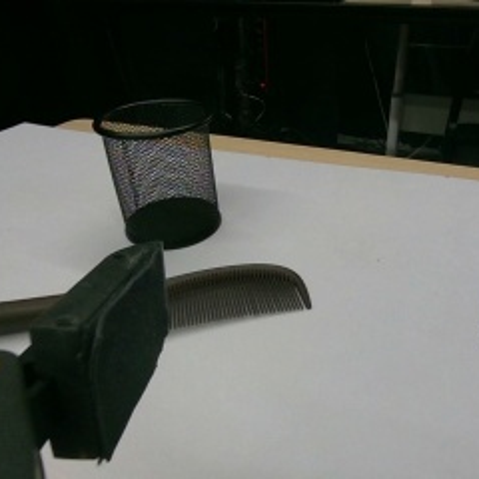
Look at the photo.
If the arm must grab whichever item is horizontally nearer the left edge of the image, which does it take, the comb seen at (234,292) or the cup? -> the cup
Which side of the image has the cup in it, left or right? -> left
